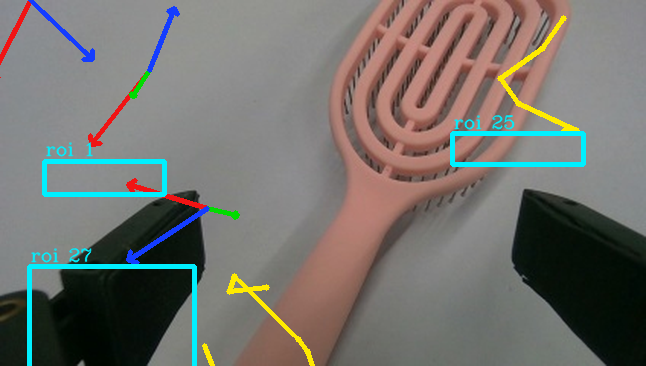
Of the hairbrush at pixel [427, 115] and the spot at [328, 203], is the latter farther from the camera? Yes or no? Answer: yes
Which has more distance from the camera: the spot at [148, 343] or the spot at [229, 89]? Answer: spot at [229, 89]
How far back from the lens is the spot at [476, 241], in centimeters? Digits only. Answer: 14.0
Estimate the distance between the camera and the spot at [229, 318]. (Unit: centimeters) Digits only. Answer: 14.1
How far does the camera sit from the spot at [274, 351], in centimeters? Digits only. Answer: 10.5
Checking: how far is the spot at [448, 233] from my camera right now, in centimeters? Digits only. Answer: 14.3
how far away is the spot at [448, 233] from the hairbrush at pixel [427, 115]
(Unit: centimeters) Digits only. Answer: 5.2
